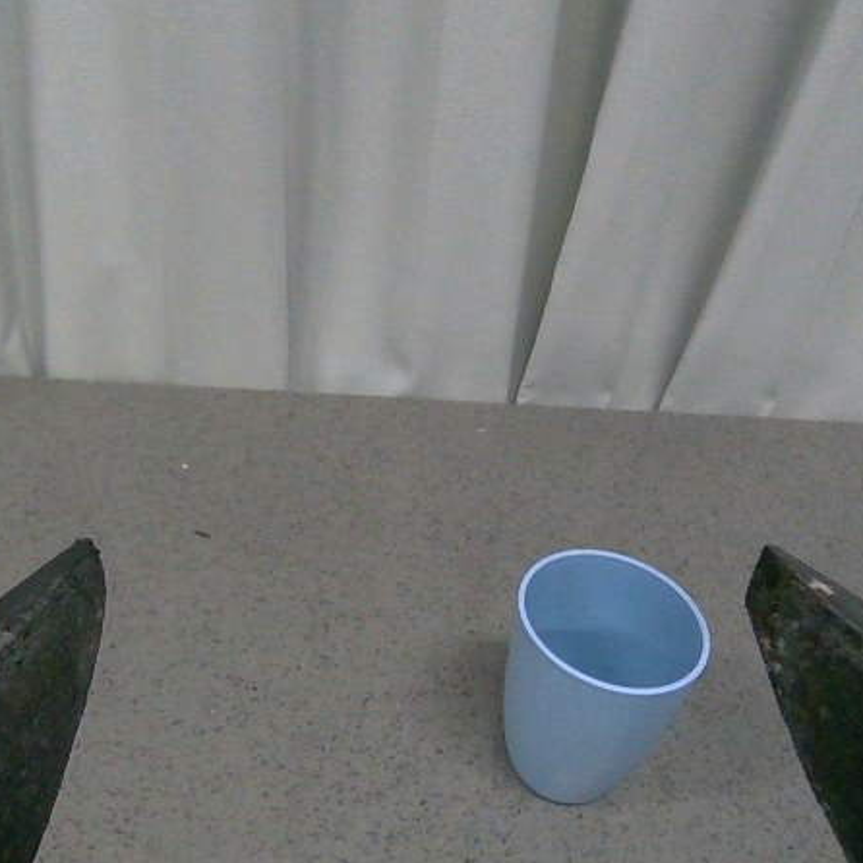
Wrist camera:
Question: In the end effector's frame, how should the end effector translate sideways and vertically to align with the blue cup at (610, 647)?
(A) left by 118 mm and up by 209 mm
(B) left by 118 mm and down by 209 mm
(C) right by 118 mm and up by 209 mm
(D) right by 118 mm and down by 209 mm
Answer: D

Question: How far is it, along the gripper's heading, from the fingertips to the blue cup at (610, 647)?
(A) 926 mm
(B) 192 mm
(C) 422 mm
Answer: B

